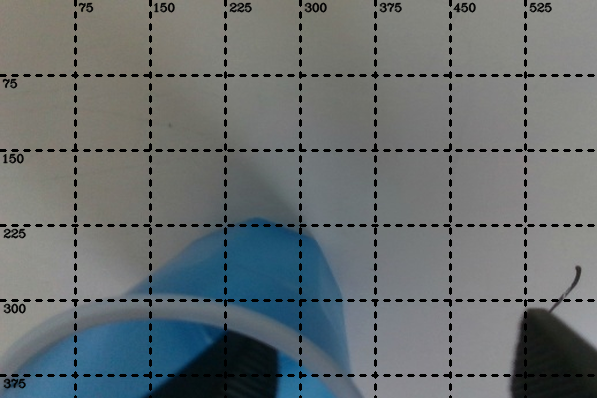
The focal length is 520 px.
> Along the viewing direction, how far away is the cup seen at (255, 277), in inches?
Approximately 5.2 inches.
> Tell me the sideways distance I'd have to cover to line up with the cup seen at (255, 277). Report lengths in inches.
1.4 inches left.
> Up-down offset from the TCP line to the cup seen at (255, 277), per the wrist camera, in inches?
0.4 inches up.
